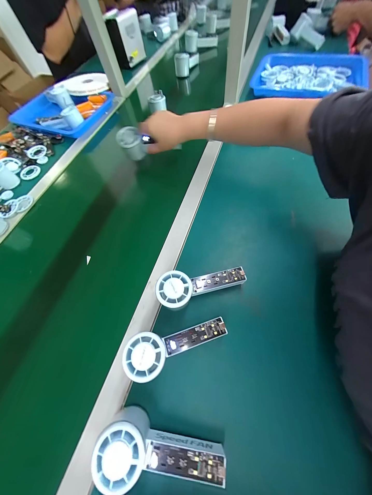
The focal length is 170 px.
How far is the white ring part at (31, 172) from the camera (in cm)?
52.7
